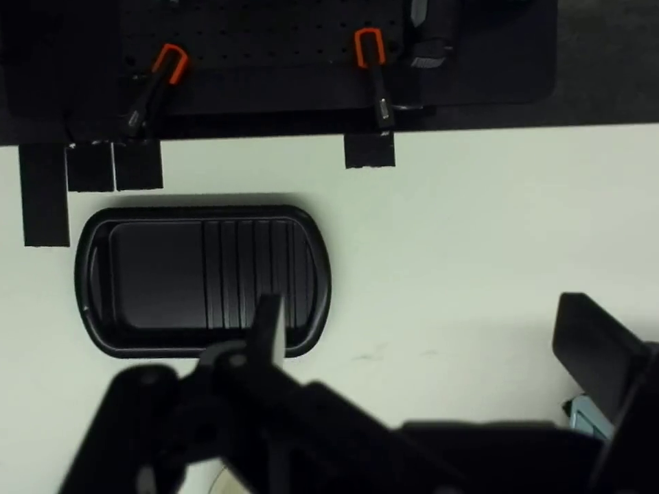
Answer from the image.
1. I want to know how far the spot at (x=64, y=177) is from the camera. Report lengths in cm. Answer in JSON.
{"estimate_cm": 52.4}
2. Please tell me whether the spot at (x=259, y=357) or the spot at (x=438, y=33) is farther from the camera. Answer in JSON.
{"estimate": "spot at (x=438, y=33)"}
3. what depth is the spot at (x=420, y=162) at
Report lengths in cm. Answer in JSON.
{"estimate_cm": 50.8}
4. Please report the distance between the lens and the spot at (x=455, y=26). Report lengths in cm. Answer in JSON.
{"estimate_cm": 50.7}
5. Tell me how far into the scene the spot at (x=389, y=317) sits, measured from the camera. Report lengths in cm. Answer in JSON.
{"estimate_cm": 52.6}
6. Let me know the depth of the spot at (x=86, y=221). Report lengths in cm. Answer in JSON.
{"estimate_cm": 52.7}
